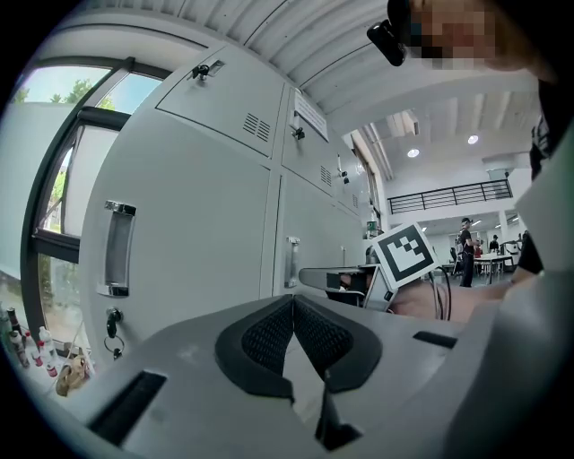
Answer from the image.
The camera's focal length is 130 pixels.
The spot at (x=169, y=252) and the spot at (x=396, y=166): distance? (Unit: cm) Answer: around 714.8cm
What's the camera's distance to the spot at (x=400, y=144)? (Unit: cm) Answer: around 367.6cm
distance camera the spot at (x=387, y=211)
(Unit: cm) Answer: around 511.4cm
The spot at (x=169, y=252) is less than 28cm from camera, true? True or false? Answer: true
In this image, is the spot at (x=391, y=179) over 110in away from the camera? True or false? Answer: true
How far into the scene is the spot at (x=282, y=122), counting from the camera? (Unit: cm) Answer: around 33.7cm
